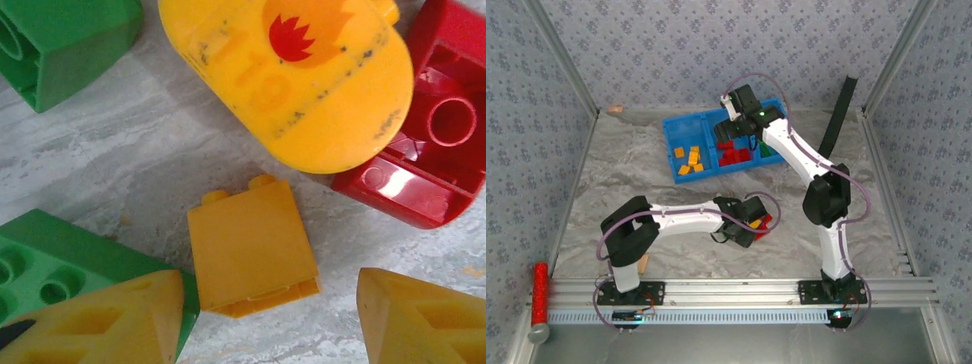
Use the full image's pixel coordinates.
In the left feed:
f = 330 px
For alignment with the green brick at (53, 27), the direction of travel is left.
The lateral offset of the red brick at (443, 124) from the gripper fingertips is 47 mm to the right.
